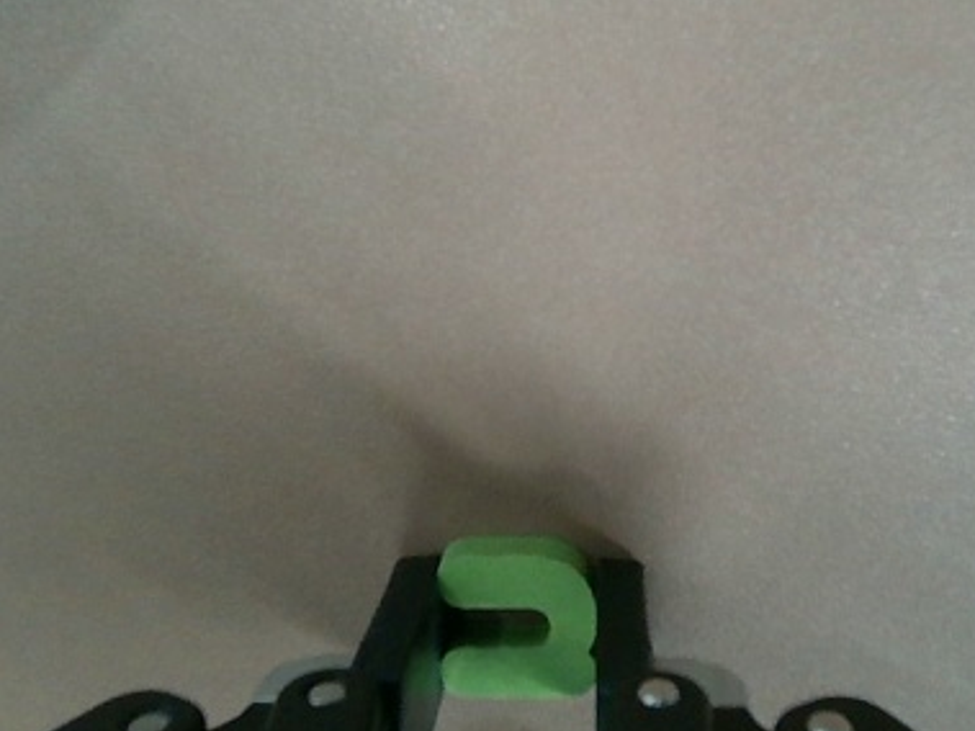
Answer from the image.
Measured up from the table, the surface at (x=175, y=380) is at 0.0 cm.
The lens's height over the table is 14.8 cm.
